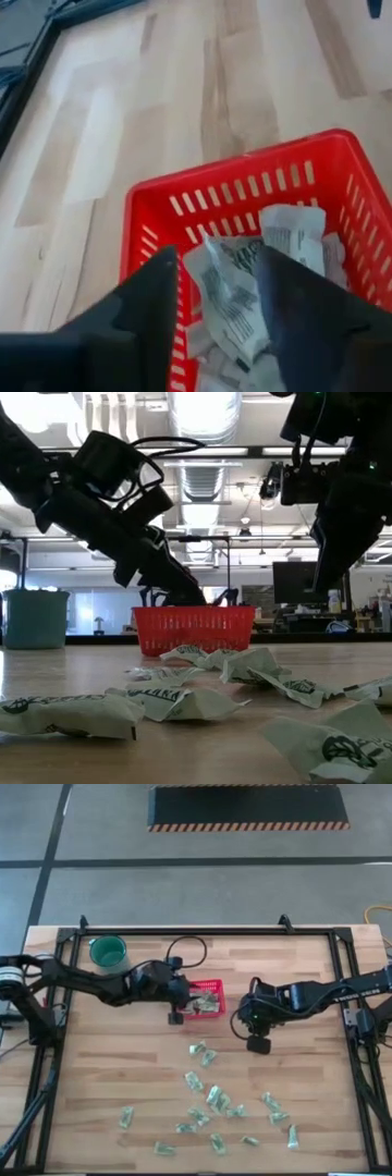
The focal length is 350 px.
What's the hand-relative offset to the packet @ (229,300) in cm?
0.9 cm to the right, 4.1 cm down and 3.7 cm forward, gripper frame.
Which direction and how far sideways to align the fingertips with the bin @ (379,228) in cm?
From here, 6.4 cm to the right.
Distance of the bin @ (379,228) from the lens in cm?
Roughly 13.4 cm.
